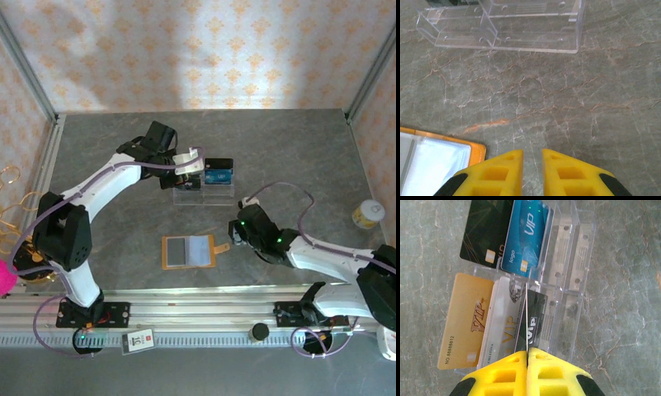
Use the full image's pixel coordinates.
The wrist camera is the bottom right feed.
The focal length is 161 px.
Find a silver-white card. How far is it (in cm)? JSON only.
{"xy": [500, 326], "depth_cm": 15.1}
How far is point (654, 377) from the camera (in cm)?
18.5
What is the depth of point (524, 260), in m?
0.164
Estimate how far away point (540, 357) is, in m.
0.082
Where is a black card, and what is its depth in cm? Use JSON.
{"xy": [483, 232], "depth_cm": 14.5}
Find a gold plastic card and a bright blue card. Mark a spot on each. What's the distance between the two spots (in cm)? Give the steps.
Gold plastic card: at (467, 322), depth: about 14.6 cm
Bright blue card: at (526, 236), depth: about 16.3 cm
Offset across the image: about 10.0 cm
Depth offset = 16.3 - 14.6 = 1.7 cm
Total distance = sqrt(offset across the image^2 + depth offset^2) = sqrt(10.0^2 + 1.7^2) = 10.1 cm
